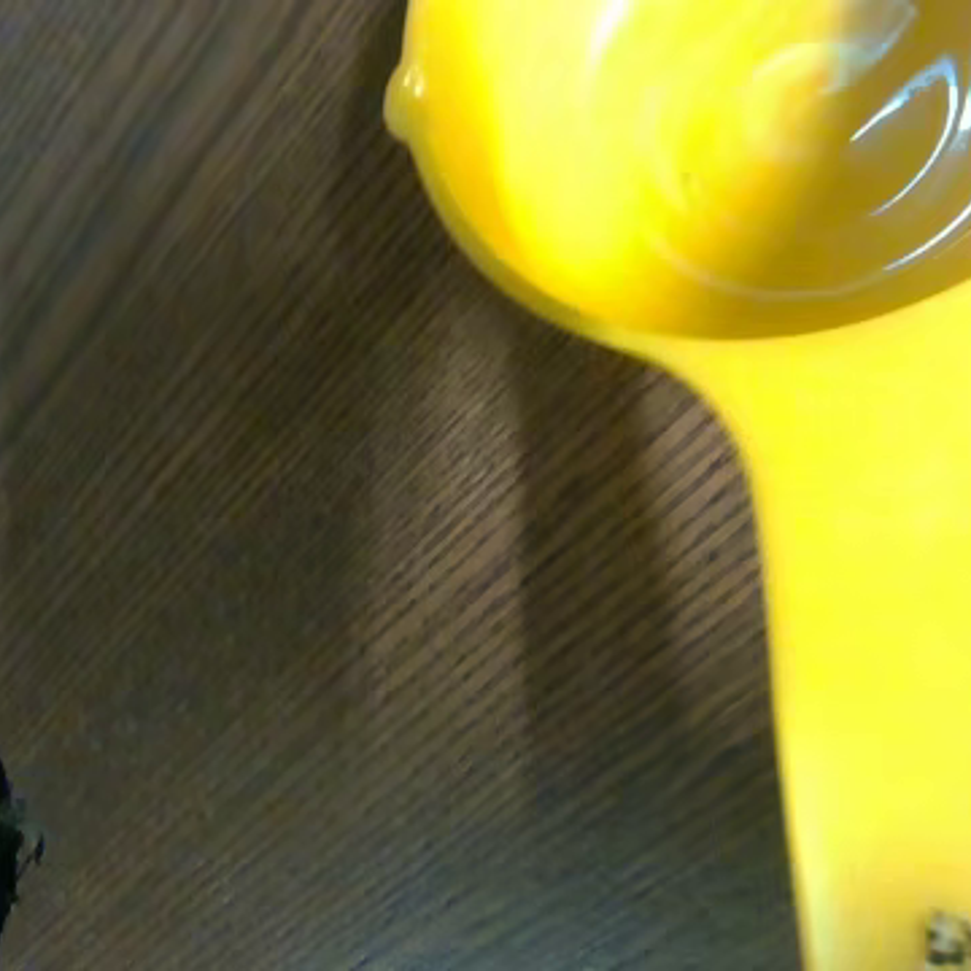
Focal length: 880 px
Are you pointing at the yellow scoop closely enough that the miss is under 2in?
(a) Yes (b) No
(b) No

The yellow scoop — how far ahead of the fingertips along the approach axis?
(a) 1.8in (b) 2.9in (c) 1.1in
(c) 1.1in

